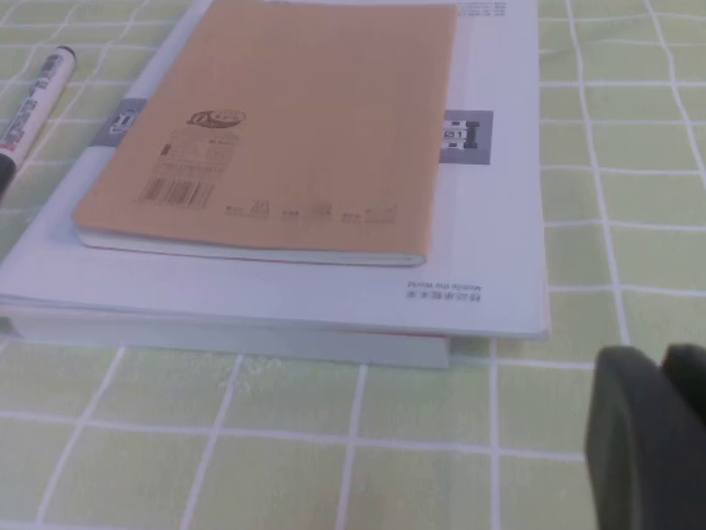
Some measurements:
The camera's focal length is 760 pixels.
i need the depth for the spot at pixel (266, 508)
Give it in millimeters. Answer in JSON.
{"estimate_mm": 238}
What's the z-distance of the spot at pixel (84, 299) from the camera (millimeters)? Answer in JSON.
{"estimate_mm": 281}
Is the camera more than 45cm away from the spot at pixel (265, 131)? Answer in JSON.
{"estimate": false}
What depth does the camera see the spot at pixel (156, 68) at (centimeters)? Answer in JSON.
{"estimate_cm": 40.6}
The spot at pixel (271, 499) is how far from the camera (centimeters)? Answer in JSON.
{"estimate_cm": 24.0}
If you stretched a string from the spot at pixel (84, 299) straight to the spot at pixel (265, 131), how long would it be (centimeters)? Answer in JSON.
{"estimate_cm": 11.3}
